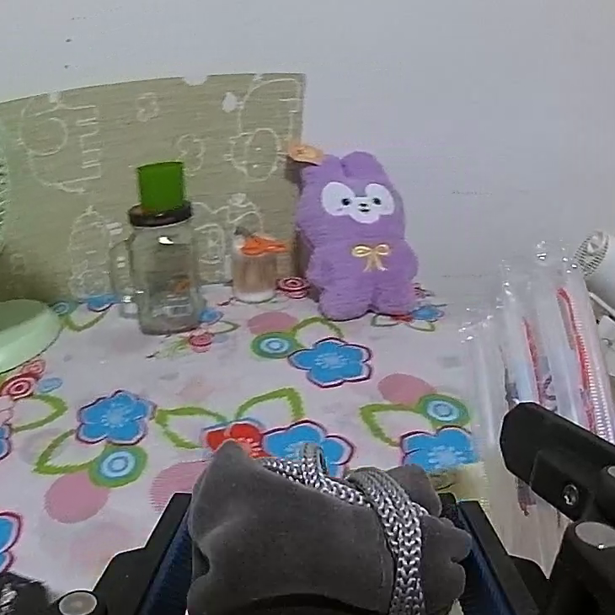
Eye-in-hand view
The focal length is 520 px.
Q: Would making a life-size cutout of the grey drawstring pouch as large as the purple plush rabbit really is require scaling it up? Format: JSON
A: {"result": "yes"}
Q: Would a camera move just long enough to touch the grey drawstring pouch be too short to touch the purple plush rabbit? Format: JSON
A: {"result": "yes"}
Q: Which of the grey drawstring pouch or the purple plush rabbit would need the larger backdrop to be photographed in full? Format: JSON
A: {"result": "the purple plush rabbit"}
